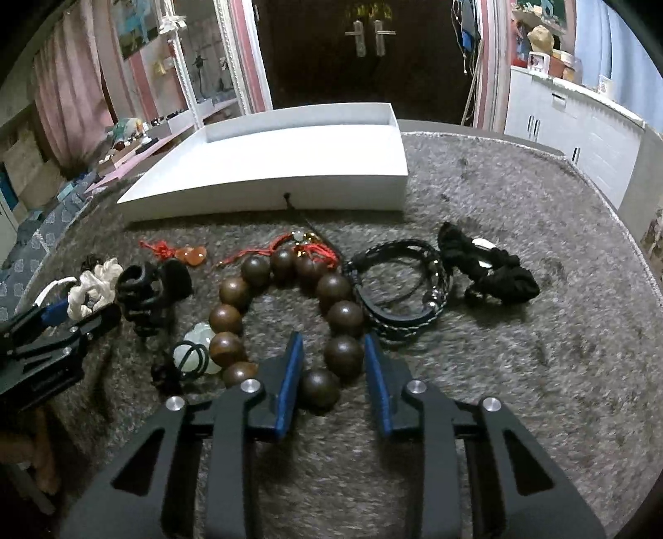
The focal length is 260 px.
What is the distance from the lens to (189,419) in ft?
0.20

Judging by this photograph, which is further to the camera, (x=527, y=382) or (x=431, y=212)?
(x=431, y=212)

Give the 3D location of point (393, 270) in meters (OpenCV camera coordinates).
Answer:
(0.039, -0.001, 0.159)

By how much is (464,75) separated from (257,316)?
6.284 ft

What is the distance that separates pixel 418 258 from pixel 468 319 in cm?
5.4

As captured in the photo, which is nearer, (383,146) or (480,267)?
(480,267)

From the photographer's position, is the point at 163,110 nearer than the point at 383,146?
No

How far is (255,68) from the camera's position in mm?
1215

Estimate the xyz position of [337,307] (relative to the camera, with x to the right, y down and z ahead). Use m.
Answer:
(0.003, 0.018, 0.127)

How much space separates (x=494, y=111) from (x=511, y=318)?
1659mm

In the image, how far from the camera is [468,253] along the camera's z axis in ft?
0.43

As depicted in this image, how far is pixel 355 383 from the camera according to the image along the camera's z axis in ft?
0.38

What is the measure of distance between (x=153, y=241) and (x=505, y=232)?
327 mm

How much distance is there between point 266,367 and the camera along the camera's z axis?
0.09 meters

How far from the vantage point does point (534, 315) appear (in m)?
0.12

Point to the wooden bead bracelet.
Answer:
[289,315]

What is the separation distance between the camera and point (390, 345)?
0.13 metres

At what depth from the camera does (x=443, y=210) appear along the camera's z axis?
0.19 meters
